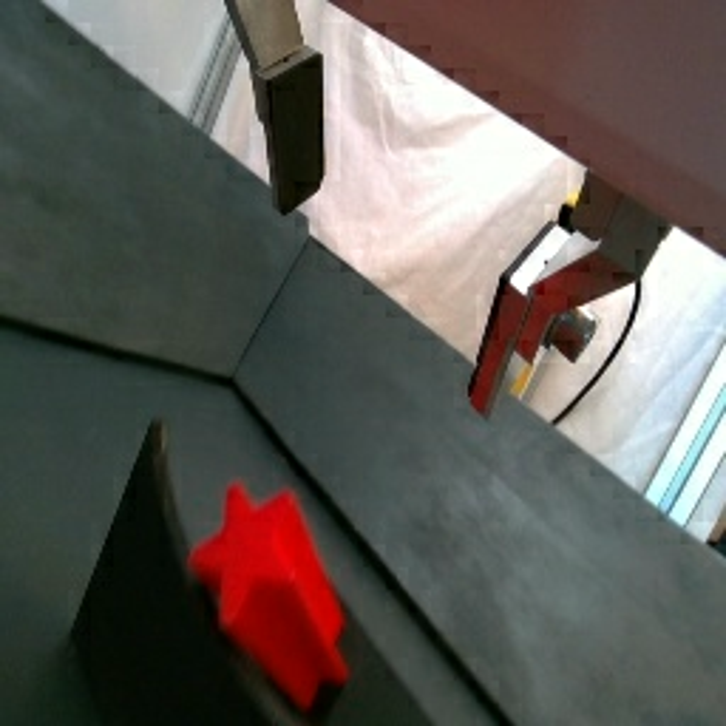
The range from the camera to the fixture near (x=126, y=611) is 15.8 cm.
Seen from the camera, the point at (x=197, y=319) lies at a depth of 43.9 cm.
Relative to the camera, the point at (x=472, y=494) sits at a depth of 38.4 cm.
